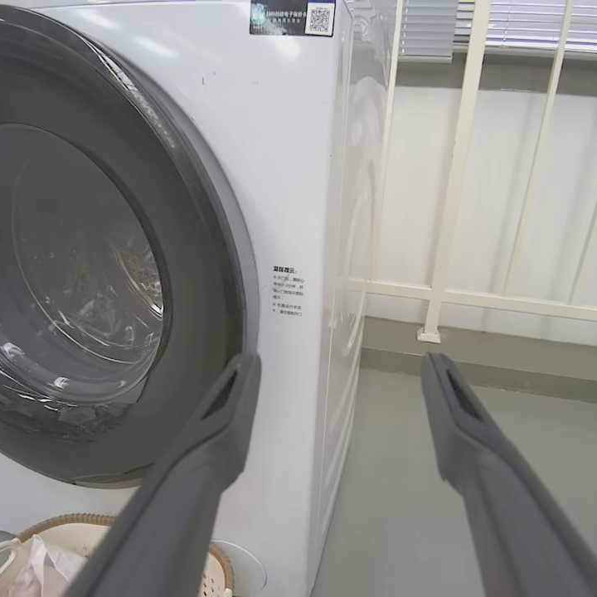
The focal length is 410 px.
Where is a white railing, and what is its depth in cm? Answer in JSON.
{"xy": [577, 312], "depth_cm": 109.0}
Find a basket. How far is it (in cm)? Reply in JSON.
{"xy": [75, 531], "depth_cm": 51.2}
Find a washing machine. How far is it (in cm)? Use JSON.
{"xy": [105, 156], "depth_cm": 34.0}
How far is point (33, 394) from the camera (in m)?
0.474
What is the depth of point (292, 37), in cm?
30.4
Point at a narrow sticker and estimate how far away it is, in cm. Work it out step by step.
Position in the image: (289, 284)
Edge pixels: (286, 316), (290, 267)
Apparent size = sqrt((290 - 286)**2 + (316 - 267)**2) = 49 px
Actual size ~ 4.6 cm
Depth = focal length * actual size / apparent size = 410 * 4.6 / 49 = 38.5 cm
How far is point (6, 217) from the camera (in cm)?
48.1
